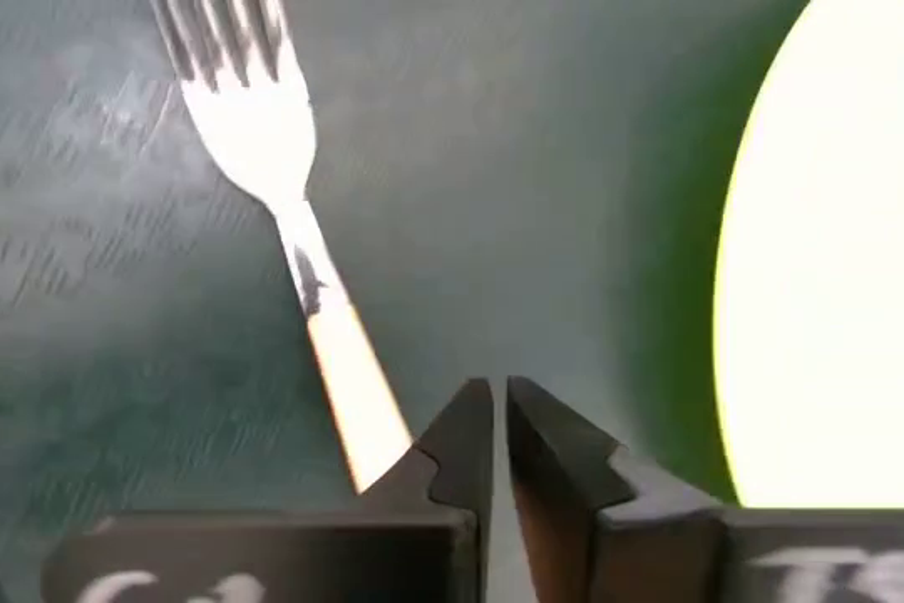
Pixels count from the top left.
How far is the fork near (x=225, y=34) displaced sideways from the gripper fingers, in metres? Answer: It comes to 0.057 m left.
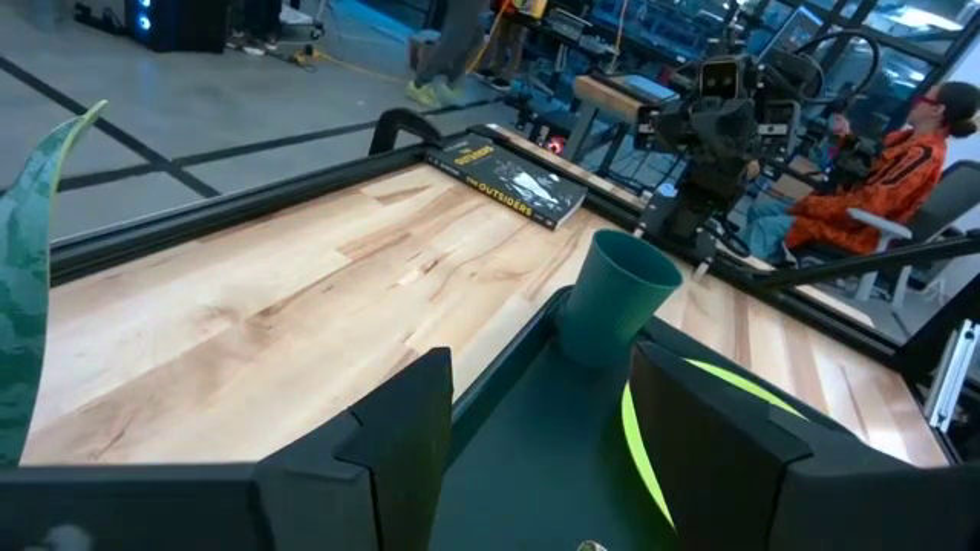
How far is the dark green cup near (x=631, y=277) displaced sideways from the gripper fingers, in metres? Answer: It comes to 0.093 m right.
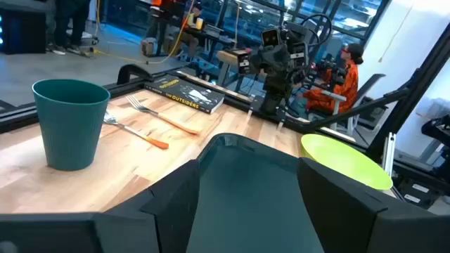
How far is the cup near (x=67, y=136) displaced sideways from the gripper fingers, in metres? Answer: It comes to 0.204 m left.
